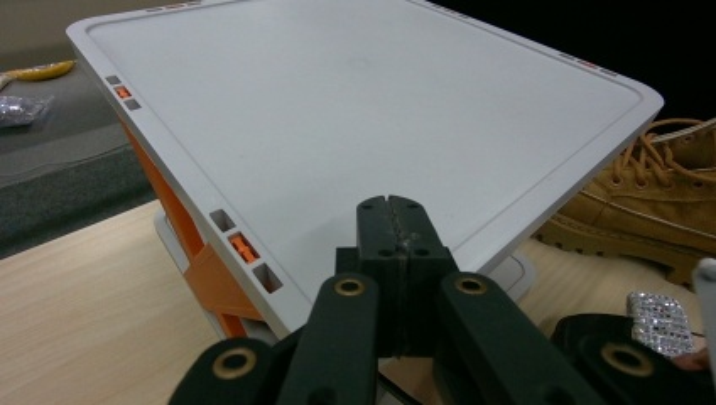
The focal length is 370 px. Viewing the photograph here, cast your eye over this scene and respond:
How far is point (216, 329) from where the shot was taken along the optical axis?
25.7 centimetres

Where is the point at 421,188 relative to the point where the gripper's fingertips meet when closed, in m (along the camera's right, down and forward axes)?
(0.014, -0.013, 0.024)

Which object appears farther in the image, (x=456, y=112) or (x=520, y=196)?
(x=456, y=112)

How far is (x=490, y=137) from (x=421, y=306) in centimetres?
11.1

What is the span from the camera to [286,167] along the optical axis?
0.458 ft

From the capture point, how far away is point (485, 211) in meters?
0.13

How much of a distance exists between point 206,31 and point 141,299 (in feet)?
0.66

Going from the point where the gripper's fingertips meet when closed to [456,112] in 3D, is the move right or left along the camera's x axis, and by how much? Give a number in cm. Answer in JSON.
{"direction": "right", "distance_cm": 3.9}

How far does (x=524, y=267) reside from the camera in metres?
0.32

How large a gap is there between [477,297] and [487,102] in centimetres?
14.7

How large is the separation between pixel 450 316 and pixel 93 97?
2.01 metres

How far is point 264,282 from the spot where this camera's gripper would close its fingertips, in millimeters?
40

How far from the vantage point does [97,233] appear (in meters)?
0.32

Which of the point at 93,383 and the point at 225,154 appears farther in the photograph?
the point at 93,383

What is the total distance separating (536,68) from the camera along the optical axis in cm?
22.0

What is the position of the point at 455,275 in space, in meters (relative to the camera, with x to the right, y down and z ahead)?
(0.019, 0.014, 0.073)

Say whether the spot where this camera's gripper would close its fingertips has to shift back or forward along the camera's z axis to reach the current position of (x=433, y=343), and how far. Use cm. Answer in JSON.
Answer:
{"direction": "back", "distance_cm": 3.3}

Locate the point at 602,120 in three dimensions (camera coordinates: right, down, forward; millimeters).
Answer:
(121, -41, 181)

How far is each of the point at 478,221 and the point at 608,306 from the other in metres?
0.27

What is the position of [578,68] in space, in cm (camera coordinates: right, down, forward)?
(13.6, -8.3, 22.5)

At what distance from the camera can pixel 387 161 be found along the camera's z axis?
0.486 feet

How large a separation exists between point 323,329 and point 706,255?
1.270 feet

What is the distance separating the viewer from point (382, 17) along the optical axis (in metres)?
0.26

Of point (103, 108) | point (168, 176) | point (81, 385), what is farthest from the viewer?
point (103, 108)

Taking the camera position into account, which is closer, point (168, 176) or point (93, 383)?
point (168, 176)

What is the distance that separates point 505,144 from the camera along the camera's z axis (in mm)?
162

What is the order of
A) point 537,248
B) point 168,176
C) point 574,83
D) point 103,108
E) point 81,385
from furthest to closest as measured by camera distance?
point 103,108, point 537,248, point 81,385, point 574,83, point 168,176
